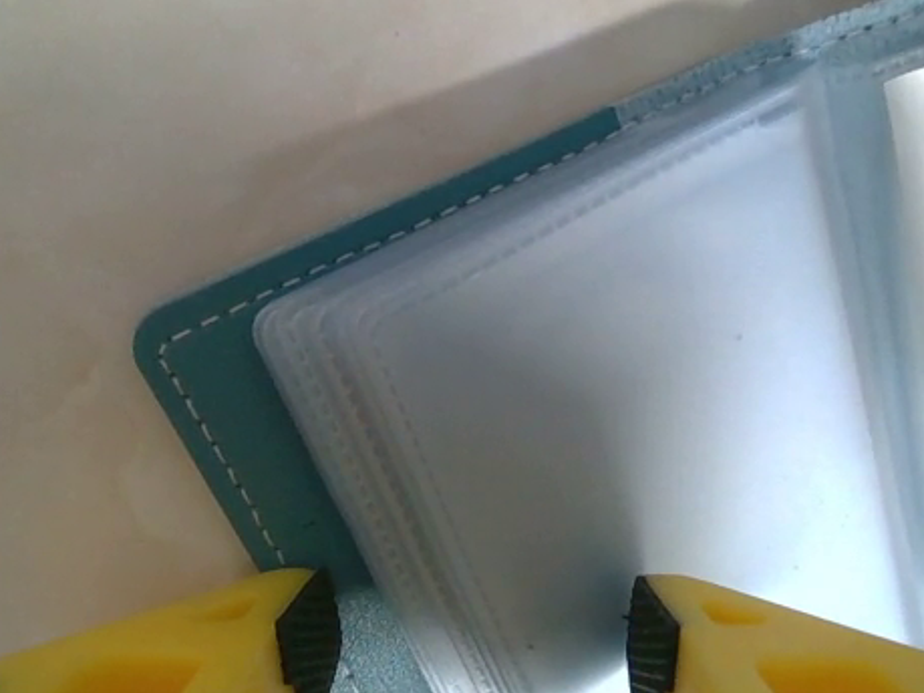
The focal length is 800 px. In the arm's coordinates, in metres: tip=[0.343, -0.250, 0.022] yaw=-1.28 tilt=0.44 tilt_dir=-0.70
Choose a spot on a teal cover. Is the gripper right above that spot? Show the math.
Teal cover: at (196, 355)
Going straight down, the gripper lands at: (478, 610)
Offset right in the image ≈ -0.029 m
Offset up in the image ≈ 0.032 m
Image right, in the arm's axes = (cos(yaw), sin(yaw)) = (cos(-1.28), sin(-1.28)) = (0.287, -0.958)
Image up, in the arm's axes = (-sin(yaw), cos(yaw)) = (0.958, 0.287)
Move = offset right × image right + offset up × image up = -0.029 × (0.287, -0.958) + 0.032 × (0.958, 0.287) = (0.022, 0.037) m
New position = tip + move = (0.343, -0.250) + (0.022, 0.037) = (0.365, -0.213) m
Distance to move = √(0.022² + 0.037²) = 0.043 m
Lined up (within 0.02 m)? 0.043 ≥ 0.02, so no
